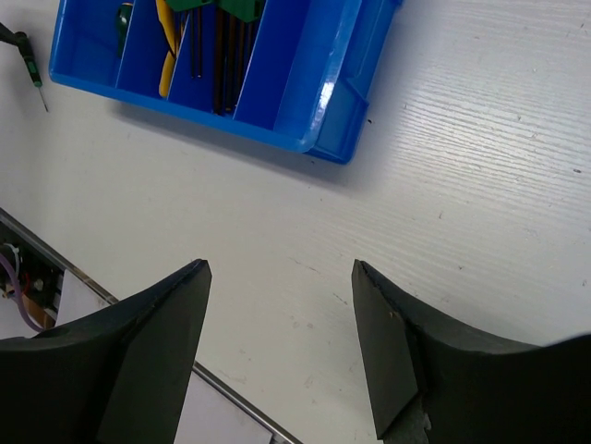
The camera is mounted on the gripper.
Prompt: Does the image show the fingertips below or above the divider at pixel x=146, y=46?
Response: below

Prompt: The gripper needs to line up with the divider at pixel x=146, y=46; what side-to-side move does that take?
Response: left: 16 centimetres

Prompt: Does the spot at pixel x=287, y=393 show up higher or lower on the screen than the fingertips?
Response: lower

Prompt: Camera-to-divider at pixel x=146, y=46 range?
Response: 39 centimetres

